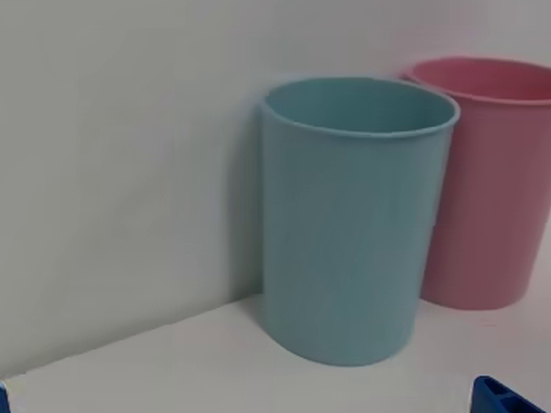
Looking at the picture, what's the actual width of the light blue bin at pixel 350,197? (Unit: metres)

It's about 0.145 metres across.

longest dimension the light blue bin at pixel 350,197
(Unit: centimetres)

Approximately 26.7 centimetres.

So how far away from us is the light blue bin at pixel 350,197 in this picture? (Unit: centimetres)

46.9 centimetres.

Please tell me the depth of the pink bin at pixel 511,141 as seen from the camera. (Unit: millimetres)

535 millimetres from the camera.

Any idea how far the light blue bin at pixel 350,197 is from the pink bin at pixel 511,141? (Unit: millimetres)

Straight line: 175 millimetres.

